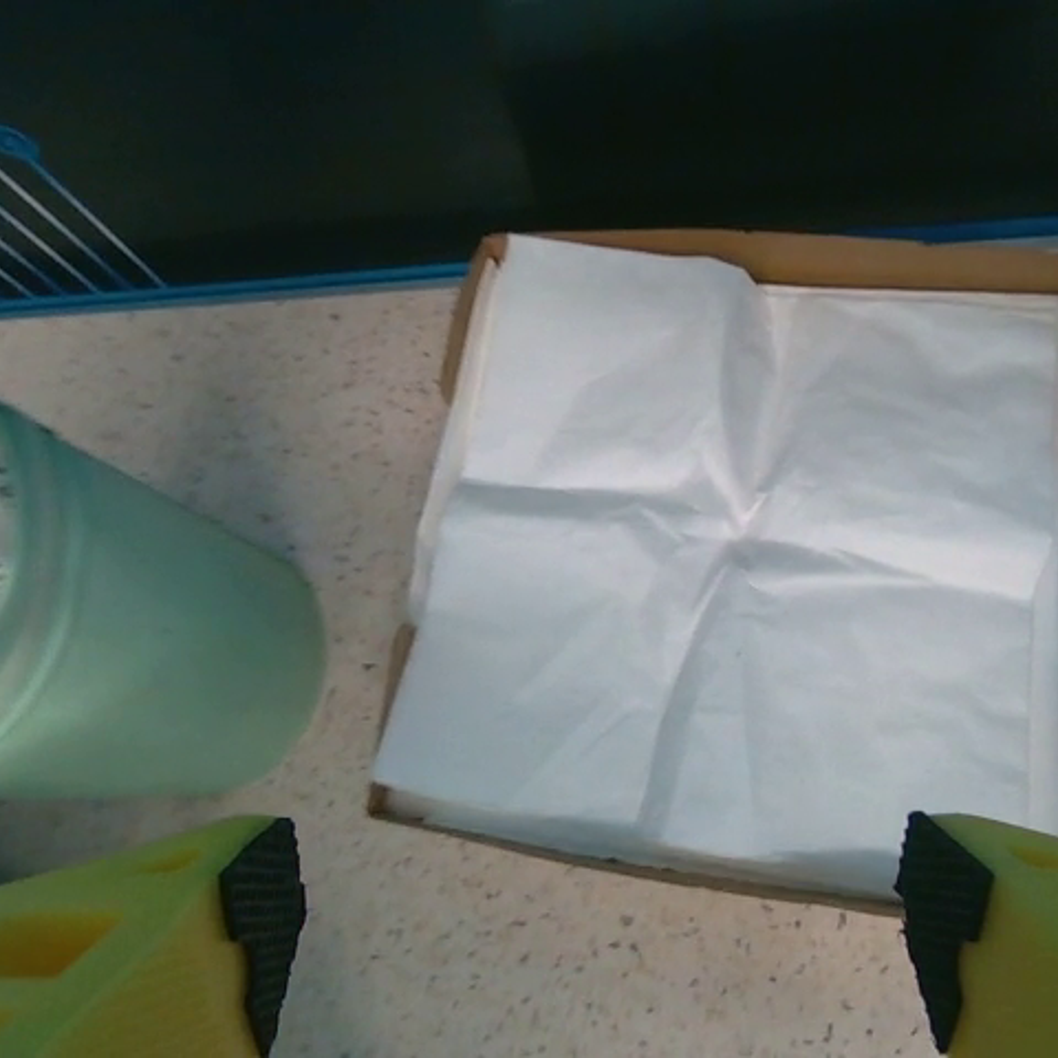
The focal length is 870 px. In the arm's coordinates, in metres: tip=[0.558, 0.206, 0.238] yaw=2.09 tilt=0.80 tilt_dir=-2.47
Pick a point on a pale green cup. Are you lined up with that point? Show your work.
Pale green cup: pixel (144, 662)
Spot straight below the gripper: (683, 840)
Gap right in the picture ≈ -0.145 m
Gap up in the picture ≈ 0.047 m
Picture right, in the arm's axes = (cos(yaw), sin(yaw)) = (cos(2.09), sin(2.09)) = (-0.496, 0.868)
Picture up, in the arm's axes = (-sin(yaw), cos(yaw)) = (-0.868, -0.496)
Move = gap right · picture right + gap up · picture up = -0.145 · (-0.496, 0.868) + 0.047 · (-0.868, -0.496) = (0.031, -0.149) m
Goal = tip + move = (0.558, 0.206) + (0.031, -0.149) = (0.589, 0.057) m
Length of the move = √(0.031² + (-0.149)²) = 0.152 m
Lined up (within 0.02 m)? 0.152 ≥ 0.02, so no
